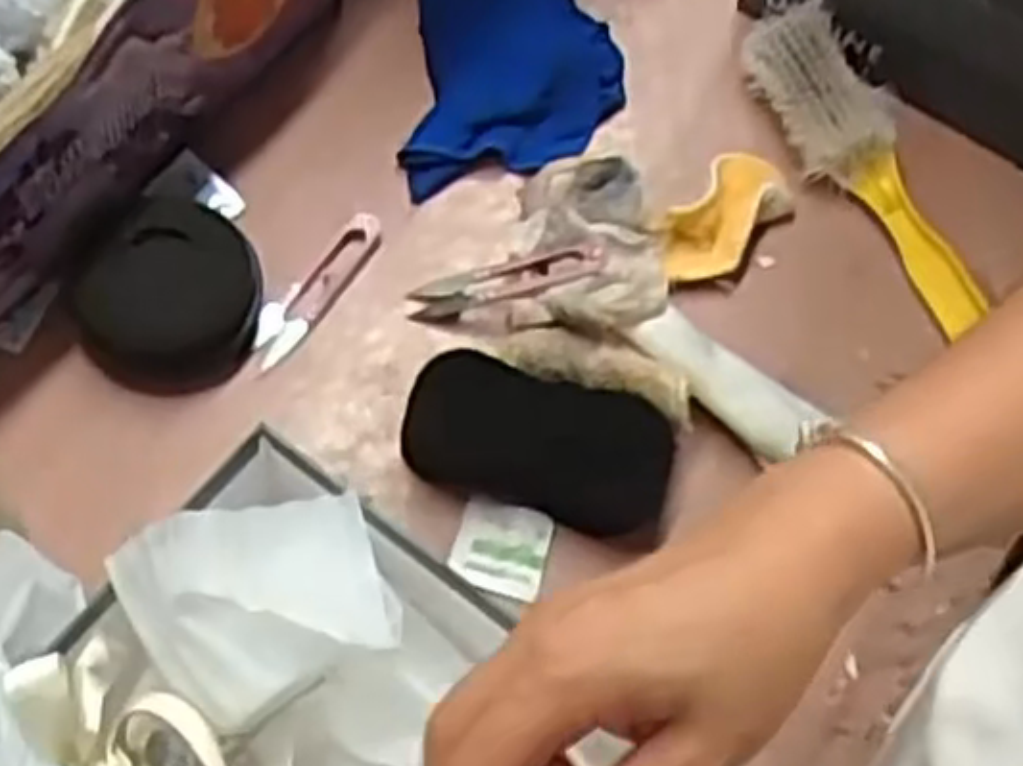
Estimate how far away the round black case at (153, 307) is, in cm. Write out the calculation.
Opposite edges: (164, 196), (164, 394)
Real size ≈ 9.9 cm
Size in the image = 394 - 196 = 198 px
Focal length ≈ 1360 px
Depth = focal length * real size / size in the image = 1360 * 9.9 / 198 = 68.0 cm
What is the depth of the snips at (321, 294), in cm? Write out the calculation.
Opposite edges: (380, 225), (255, 353)
Real size ≈ 9.3 cm
Size in the image = sqrt((380 - 255)^2 + (353 - 225)^2) = 179 px
Depth = focal length * real size / size in the image = 1360 * 9.3 / 179 = 70.7 cm
